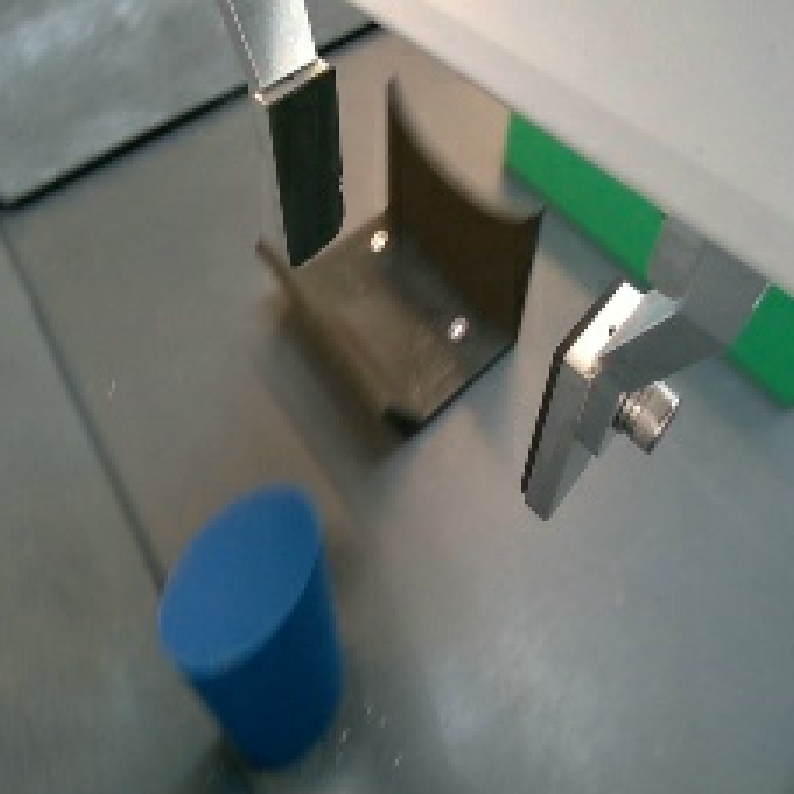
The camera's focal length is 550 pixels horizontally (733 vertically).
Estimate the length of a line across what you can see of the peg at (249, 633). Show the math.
Physical size: about 9.6 cm
Edges: (229, 505), (270, 767)
Size in pixels = sqrt((270 - 229)^2 + (767 - 505)^2) = 265 px
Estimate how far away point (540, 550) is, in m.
0.275
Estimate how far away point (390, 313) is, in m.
0.335
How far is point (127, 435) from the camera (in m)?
0.306
